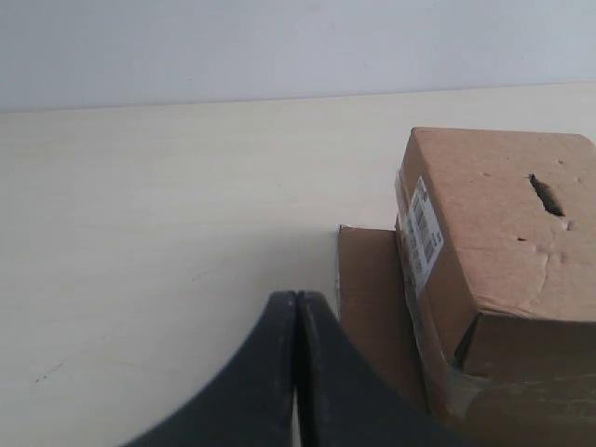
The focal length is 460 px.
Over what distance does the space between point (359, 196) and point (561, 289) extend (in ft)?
0.844

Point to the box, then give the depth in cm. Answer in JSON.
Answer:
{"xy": [494, 234], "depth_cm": 25.6}

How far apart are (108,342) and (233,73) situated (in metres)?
0.421

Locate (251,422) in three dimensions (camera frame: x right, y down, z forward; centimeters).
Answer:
(-0.6, 3.0, 6.3)

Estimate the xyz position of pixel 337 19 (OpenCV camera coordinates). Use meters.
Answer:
(0.055, -0.245, 0.615)

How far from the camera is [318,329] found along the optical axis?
9.4 cm

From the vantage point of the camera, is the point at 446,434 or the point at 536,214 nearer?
the point at 446,434

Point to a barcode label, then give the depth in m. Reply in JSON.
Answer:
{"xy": [424, 228], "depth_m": 0.296}

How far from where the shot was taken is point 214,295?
355 millimetres

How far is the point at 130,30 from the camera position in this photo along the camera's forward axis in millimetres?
580

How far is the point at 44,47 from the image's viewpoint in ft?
1.888

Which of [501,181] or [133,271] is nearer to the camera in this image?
[501,181]

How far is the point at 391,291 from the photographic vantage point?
0.354m

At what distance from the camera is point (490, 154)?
0.327m

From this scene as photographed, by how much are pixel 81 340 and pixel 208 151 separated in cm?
27.1

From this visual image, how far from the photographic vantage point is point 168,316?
33.8 centimetres

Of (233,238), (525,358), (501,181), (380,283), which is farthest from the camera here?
(233,238)

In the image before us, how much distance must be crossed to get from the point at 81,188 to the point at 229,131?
0.189 metres

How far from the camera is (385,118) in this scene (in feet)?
2.032
